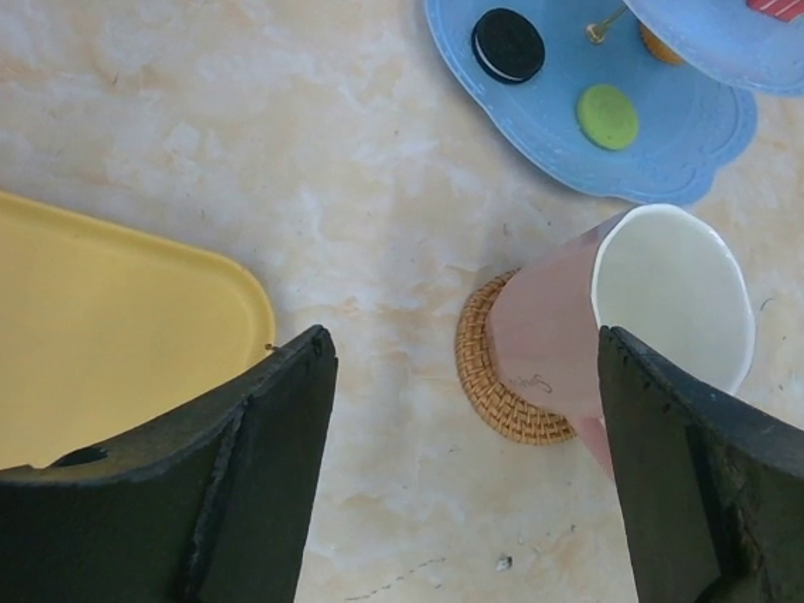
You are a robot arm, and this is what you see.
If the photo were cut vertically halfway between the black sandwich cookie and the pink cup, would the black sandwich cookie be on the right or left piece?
left
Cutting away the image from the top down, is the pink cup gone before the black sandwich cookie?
no
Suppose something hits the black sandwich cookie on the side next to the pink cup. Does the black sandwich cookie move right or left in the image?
left
